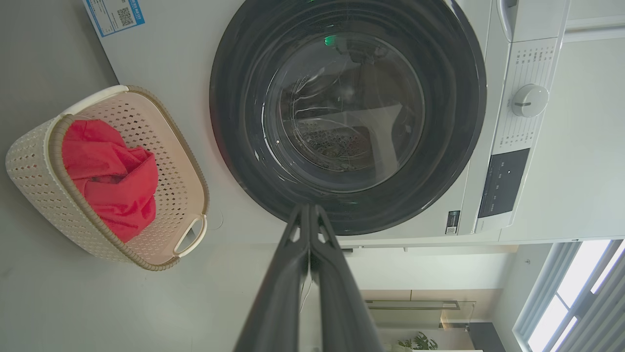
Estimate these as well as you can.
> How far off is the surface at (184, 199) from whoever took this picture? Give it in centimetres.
The surface at (184, 199) sits about 47.6 centimetres away.
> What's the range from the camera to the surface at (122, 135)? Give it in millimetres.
Looks like 415 millimetres.
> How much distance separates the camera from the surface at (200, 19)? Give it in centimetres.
Approximately 36.2 centimetres.
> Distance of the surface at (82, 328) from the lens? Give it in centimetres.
It's about 37.1 centimetres away.
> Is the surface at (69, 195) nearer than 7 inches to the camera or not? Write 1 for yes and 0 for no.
0
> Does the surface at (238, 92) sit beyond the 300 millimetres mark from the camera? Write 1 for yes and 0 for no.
1
